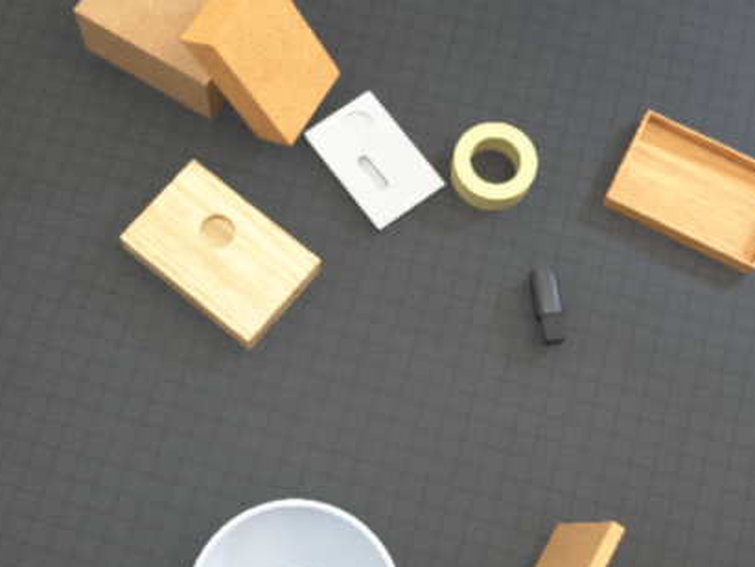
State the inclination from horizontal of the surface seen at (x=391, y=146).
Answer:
0 deg.
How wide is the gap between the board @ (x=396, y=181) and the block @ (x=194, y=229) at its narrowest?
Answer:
0.043 metres.
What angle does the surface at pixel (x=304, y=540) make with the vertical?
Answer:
33 deg.
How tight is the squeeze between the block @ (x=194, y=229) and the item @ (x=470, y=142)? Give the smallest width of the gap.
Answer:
0.101 metres.
